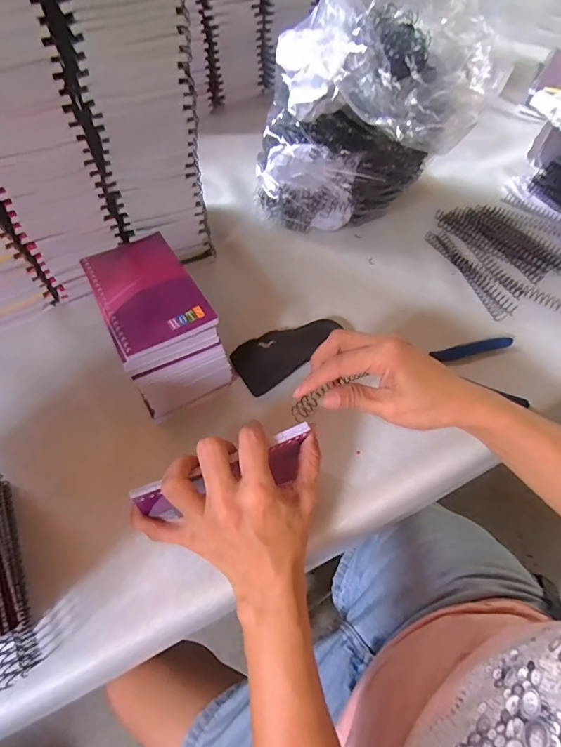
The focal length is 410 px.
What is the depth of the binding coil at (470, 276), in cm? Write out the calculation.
Endpoints: (432, 233), (505, 318)
True span ≈ 13.8 cm
Span in the image = √((505 − 432)² + (318 − 233)²) = 112 px
Distance from the camera = focal length × true span / span in the image = 410 × 13.8 / 112 = 50.5 cm
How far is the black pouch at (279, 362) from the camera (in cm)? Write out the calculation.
Endpoints: (247, 388), (335, 321)
True span ≈ 11.7 cm
Span in the image = √((335 − 247)² + (388 − 321)²) = 111 px
Distance from the camera = focal length × true span / span in the image = 410 × 11.7 / 111 = 43.2 cm
